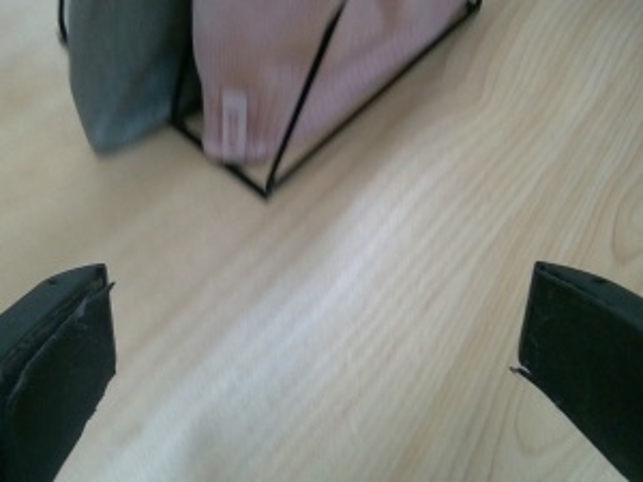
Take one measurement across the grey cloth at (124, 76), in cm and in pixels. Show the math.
Physical size: about 4.7 cm
Edge pixels: (71, 76), (176, 76)
Size in pixels = 176 - 71 = 105 px
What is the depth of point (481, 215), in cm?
21.3
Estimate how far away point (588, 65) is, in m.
0.26
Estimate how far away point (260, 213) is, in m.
0.21
